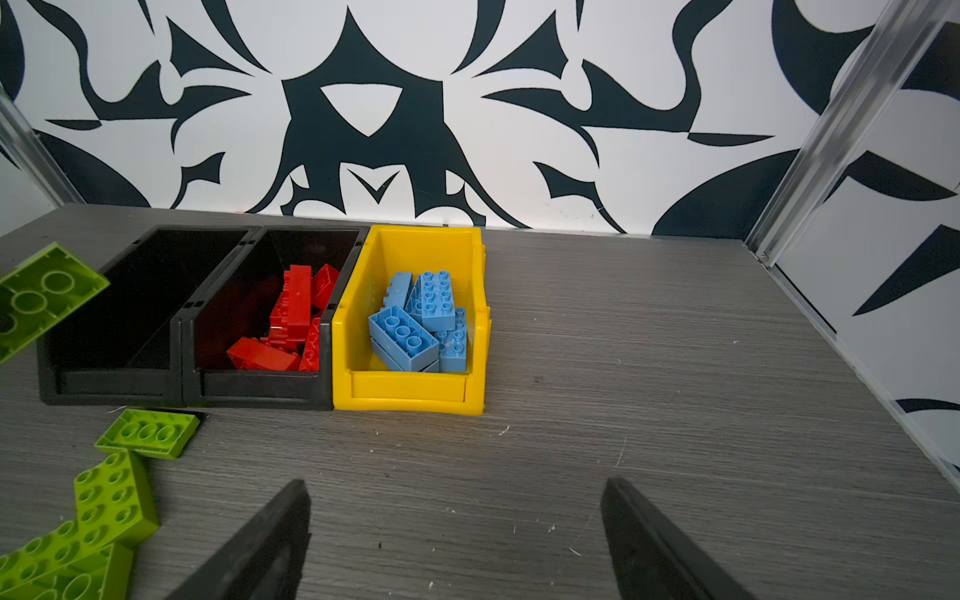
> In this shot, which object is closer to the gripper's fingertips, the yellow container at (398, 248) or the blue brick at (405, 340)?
blue brick
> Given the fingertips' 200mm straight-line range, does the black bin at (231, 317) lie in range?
no
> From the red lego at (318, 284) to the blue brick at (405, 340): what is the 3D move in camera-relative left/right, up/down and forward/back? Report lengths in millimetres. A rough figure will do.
98 right / 49 down / 56 back
